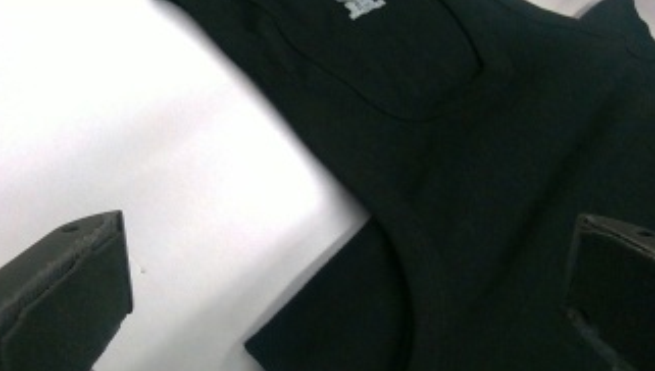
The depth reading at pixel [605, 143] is 11.0 inches.
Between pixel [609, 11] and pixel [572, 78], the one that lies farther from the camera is pixel [609, 11].
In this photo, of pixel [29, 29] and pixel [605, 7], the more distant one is pixel [605, 7].
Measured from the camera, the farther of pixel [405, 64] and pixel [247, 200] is pixel [405, 64].
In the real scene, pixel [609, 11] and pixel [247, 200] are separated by 12.3 inches, point to point.
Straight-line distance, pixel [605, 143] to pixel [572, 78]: 1.9 inches.
